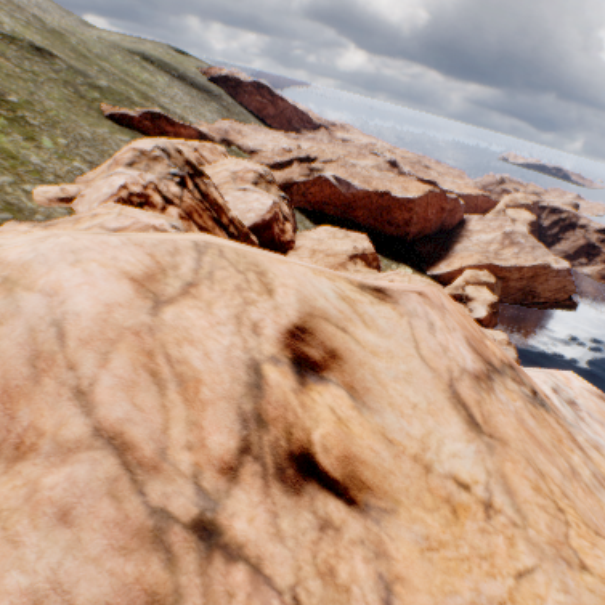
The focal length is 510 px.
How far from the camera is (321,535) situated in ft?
12.9

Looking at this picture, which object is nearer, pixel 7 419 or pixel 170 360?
pixel 7 419

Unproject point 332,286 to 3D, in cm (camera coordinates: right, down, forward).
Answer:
(45, -19, 732)

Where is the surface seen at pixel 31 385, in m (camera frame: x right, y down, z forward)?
(-2.10, 0.67, 4.06)

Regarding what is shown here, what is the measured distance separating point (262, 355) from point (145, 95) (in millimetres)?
86447

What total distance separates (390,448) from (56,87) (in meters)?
72.9

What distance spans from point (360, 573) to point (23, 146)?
172 ft

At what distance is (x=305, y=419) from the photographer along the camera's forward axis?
5.01 m

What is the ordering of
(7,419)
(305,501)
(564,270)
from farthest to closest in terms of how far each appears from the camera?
(564,270)
(305,501)
(7,419)

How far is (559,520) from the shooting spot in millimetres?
5717

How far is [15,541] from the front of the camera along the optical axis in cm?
310

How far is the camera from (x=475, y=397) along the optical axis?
22.8 feet

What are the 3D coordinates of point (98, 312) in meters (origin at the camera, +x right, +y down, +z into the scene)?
(-1.84, 0.12, 4.81)

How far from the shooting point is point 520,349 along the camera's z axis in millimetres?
66349

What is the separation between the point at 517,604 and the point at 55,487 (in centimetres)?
399

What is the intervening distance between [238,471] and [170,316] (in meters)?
1.81

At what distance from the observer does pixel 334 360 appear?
6.01m

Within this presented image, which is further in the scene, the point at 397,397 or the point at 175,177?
the point at 175,177

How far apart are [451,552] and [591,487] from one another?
436 centimetres

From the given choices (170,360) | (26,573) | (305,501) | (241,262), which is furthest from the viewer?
(241,262)

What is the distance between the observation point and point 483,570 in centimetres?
439

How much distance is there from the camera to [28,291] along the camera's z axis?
478 centimetres

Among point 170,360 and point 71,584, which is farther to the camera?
point 170,360
